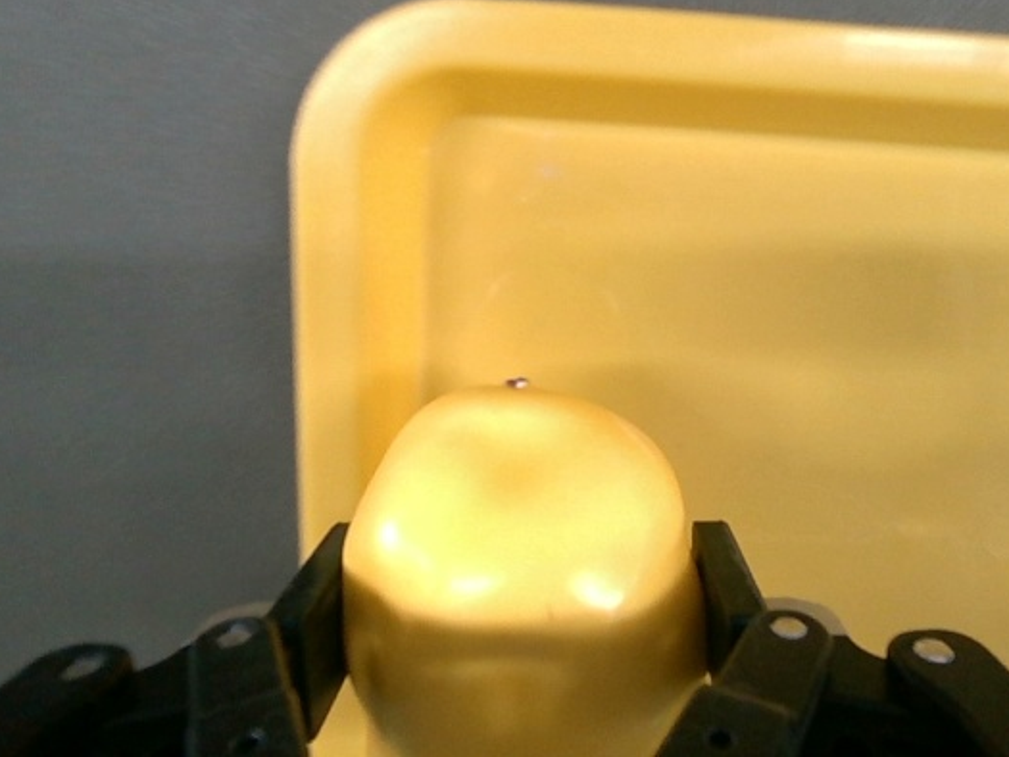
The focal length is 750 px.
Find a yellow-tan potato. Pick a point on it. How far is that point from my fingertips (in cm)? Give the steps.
Where the fingertips would meet: at (533, 585), depth ≈ 16.4 cm
Yellow-tan potato: at (517, 527), depth ≈ 13.1 cm
Ahead = object depth − fingertip depth = 13.1 − 16.4 = -3.3 cm
Right of the fingertips ≈ -0.1 cm
Down from the fingertips ≈ -2.3 cm
Distance = √(ahead² + right² + down²) = √((-3.3)² + (-0.1)² + (-2.3)²) = 4.0 cm
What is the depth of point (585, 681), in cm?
12.4
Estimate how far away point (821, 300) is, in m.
0.200
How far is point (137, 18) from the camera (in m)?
0.186
